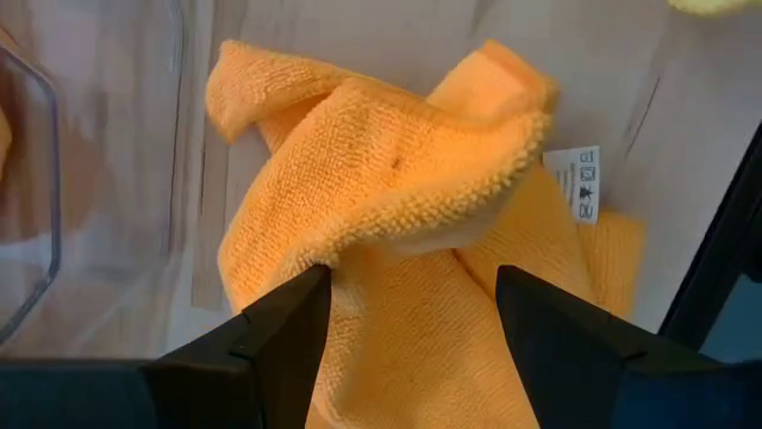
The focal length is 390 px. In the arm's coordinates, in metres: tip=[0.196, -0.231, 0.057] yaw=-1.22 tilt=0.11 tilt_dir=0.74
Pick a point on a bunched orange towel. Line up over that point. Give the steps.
Bunched orange towel: pixel (393, 179)
Spot straight below the gripper: (413, 222)
Offset right in the image ≈ -0.008 m
Offset up in the image ≈ 0.027 m
Image right, in the arm's axes = (cos(yaw), sin(yaw)) = (cos(-1.22), sin(-1.22)) = (0.344, -0.939)
Image up, in the arm's axes = (-sin(yaw), cos(yaw)) = (0.939, 0.344)
Move = offset right * image right + offset up * image up = -0.008 * (0.344, -0.939) + 0.027 * (0.939, 0.344) = (0.023, 0.017) m
New position = tip + move = (0.196, -0.231) + (0.023, 0.017) = (0.219, -0.214) m
Distance to move = sqrt(0.023^2 + 0.017^2) = 0.029 m
Lined up before moving (within 0.02 m)? 0.029 >= 0.02, so no
